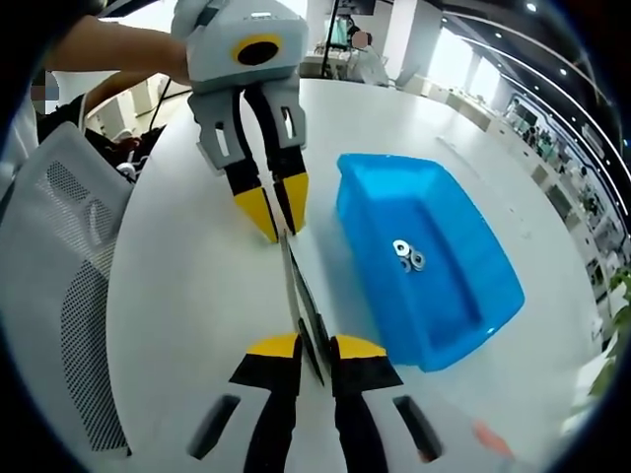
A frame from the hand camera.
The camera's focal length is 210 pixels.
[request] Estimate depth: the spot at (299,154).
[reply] It's roughly 5.8 inches from the lens.
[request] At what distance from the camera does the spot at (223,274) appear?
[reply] Around 5.7 inches.
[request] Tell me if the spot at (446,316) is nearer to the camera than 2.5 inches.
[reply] no
